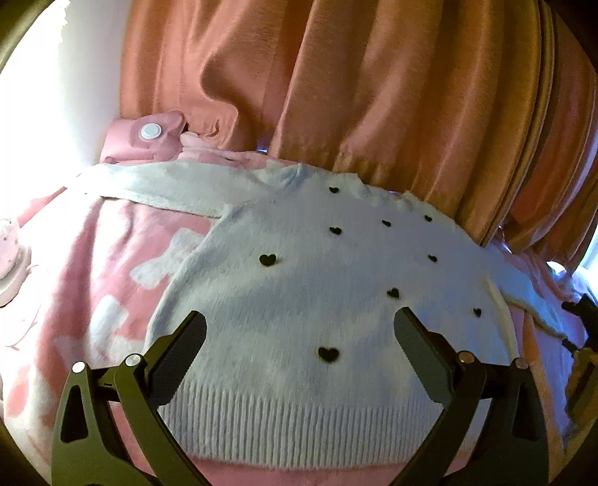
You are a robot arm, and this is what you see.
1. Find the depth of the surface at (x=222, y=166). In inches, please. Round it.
17 inches
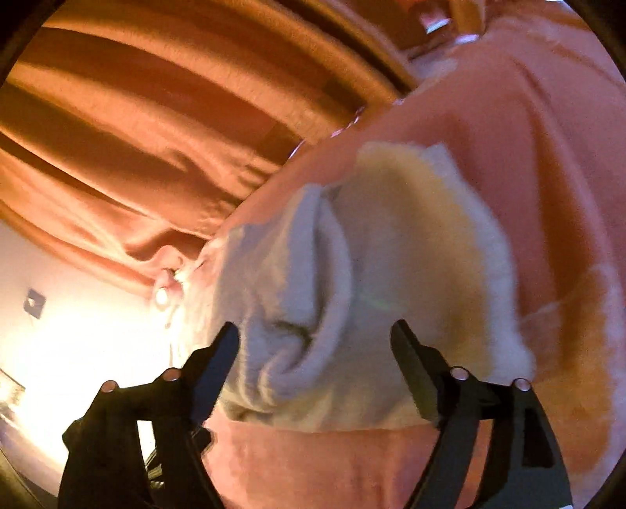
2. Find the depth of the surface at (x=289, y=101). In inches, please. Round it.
11 inches
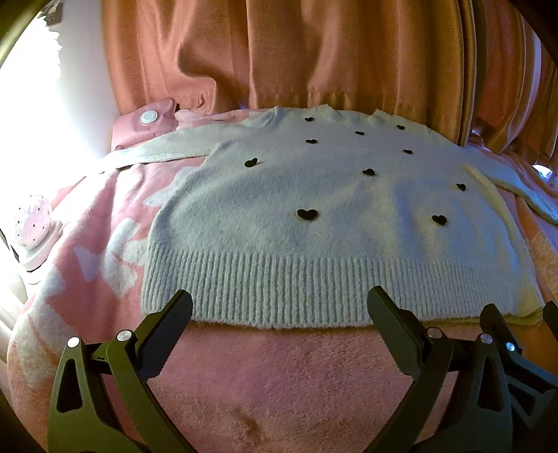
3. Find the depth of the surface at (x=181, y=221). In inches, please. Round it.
8 inches
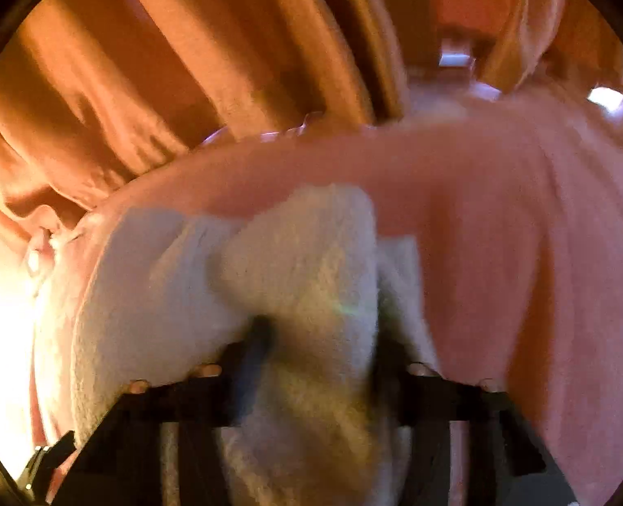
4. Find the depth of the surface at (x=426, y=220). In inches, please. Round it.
7 inches
